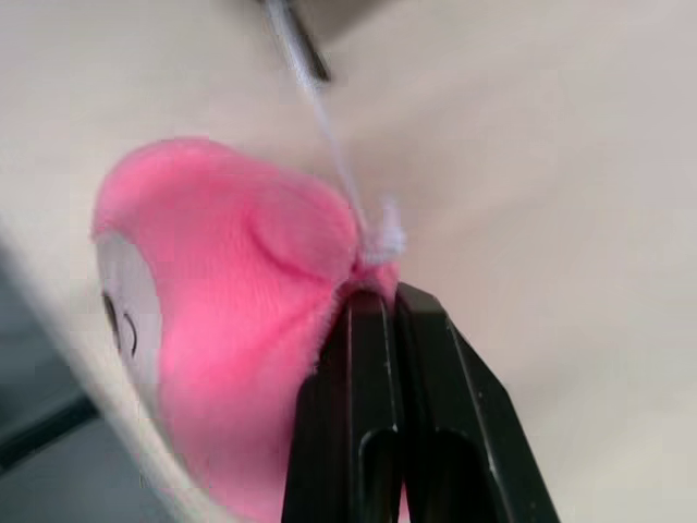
The camera is separated from the spot at pixel (424,401) by 61 mm.
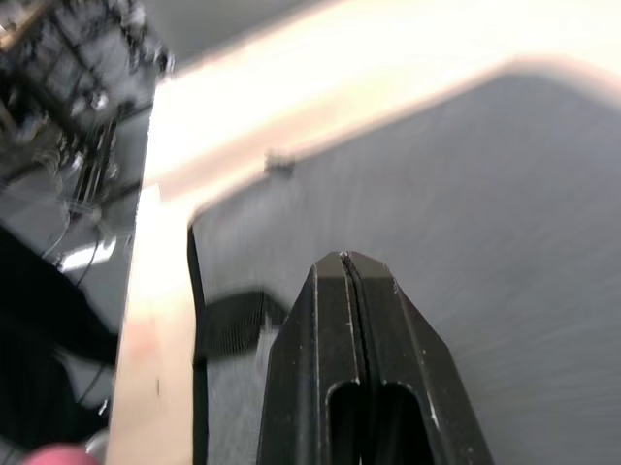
The camera is separated from the spot at pixel (151,241) by 319 mm.
